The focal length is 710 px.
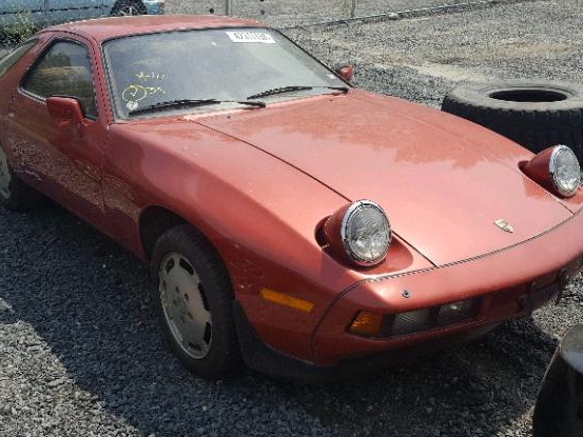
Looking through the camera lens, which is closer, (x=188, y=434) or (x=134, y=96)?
(x=188, y=434)

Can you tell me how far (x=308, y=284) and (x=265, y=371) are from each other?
0.47 m

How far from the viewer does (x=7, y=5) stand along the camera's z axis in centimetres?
997

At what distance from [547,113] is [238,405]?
124 inches

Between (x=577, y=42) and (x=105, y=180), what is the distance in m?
9.40

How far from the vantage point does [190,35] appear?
3878mm

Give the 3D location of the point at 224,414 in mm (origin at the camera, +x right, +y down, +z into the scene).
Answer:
(-260, 755, 2748)

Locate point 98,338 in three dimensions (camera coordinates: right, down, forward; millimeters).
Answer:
(-889, 554, 3290)

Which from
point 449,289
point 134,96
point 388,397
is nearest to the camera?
point 449,289

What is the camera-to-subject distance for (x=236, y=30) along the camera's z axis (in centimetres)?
408

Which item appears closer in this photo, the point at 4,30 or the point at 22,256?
the point at 22,256

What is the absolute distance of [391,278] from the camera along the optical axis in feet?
7.73

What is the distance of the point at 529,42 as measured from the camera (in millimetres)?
10834

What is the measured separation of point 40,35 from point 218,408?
287 cm

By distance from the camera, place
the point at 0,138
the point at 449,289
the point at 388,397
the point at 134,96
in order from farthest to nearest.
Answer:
1. the point at 0,138
2. the point at 134,96
3. the point at 388,397
4. the point at 449,289

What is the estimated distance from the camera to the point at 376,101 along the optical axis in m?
3.94

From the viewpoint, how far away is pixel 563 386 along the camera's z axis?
1794 millimetres

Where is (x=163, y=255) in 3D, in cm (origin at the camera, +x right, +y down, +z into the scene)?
(-54, 16, 300)

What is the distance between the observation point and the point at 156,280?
3.11m

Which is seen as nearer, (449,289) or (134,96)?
(449,289)

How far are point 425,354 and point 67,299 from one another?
1958 millimetres

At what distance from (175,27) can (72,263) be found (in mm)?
1447

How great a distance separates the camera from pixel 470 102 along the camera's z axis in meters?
5.06
